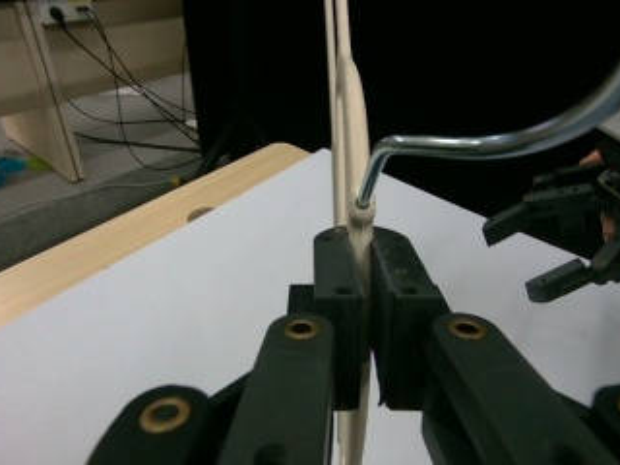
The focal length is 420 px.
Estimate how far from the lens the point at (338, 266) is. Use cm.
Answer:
roughly 8.9 centimeters
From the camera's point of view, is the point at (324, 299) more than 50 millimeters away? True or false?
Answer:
true
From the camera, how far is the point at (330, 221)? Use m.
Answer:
roughly 0.552 meters
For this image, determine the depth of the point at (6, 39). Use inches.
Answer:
roughly 52.9 inches
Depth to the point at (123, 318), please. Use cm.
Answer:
roughly 40.8 centimeters
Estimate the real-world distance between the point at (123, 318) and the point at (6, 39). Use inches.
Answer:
roughly 55.0 inches
